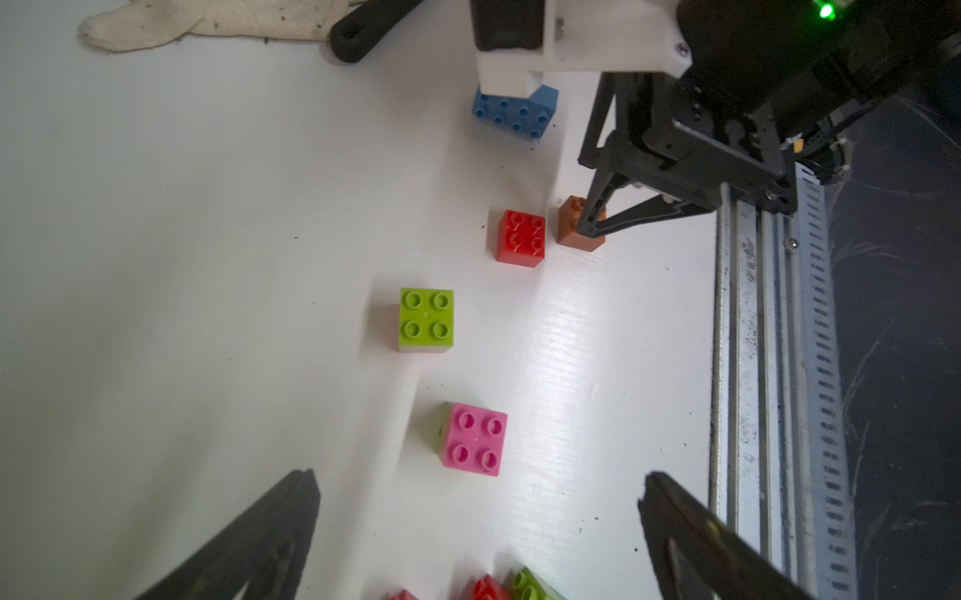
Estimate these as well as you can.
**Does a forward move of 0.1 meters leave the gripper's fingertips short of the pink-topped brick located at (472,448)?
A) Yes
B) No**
B) No

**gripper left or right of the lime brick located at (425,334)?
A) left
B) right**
B) right

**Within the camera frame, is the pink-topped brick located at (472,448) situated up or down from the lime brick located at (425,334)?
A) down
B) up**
A) down

